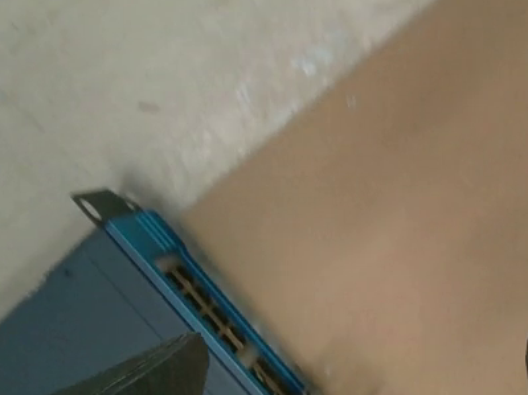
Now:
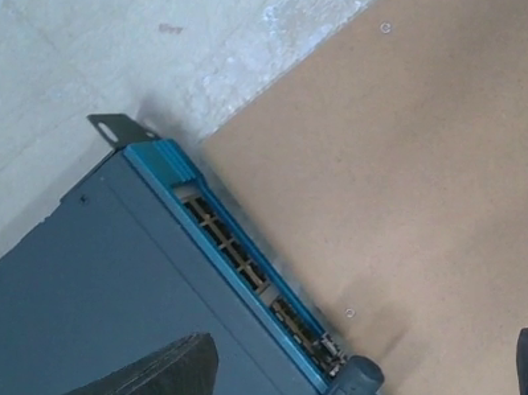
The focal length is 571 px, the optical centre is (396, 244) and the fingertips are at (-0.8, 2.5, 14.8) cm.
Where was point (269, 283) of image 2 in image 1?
[249, 344]
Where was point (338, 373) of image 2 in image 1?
out of view
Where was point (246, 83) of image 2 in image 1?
[222, 156]
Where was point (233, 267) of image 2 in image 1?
[213, 331]
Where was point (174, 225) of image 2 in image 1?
[154, 294]
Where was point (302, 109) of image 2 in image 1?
[276, 177]
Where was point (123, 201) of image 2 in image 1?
[105, 274]
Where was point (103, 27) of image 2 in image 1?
[86, 106]
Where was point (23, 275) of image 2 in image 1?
[8, 348]
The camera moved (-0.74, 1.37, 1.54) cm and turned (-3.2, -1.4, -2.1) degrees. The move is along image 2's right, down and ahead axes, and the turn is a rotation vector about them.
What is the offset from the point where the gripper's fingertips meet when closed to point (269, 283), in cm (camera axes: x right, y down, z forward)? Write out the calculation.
Match in image 1: (249, 344)
Lens distortion: small
Corrected for the turn = (249, 344) rotated by (3.2, 1.4, 2.1) degrees = (262, 306)
Parallax in y = 306 - 283 = 23 px
Pixels from centre = 306 - 244 = 62 px
Depth = (focal length × move down - pixels from centre × move ahead) / parallax = (571 × 1.37 - 62 × 1.54) / 23 = (782.27 - 95.48) / 23 = 686.79 / 23 = 29.9 cm
Right of the camera = (x - centre x) × depth / focal length = (269 - 396) × 29.9 / 571 = -6.7 cm
Down from the camera = (y - centre y) × depth / focal length = (283 - 244) × 29.9 / 571 = 2.0 cm
From the fingertips = (right, down, depth) - fingertips = (-6.7, 2.0, 29.9) - (-0.8, 2.5, 14.8) = (-5.9, -0.5, 15.1) cm
Between the fingers? no
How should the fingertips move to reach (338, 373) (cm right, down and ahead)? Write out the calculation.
Match in image 1: out of view, so can't triangulate
Depth by eye ≈ 28.2 cm
Right of the camera = (x - centre x) × depth / focal length = (338 - 396) × 28.2 / 571 = -2.9 cm
Down from the camera = (y - centre y) × depth / focal length = (373 - 244) × 28.2 / 571 = 6.4 cm
From the fingertips = (right, down, depth) - fingertips = (-2.9, 6.4, 28.2) - (-0.8, 2.5, 14.8) = (-2.1, 3.9, 13.4) cm
Between the fingers? no
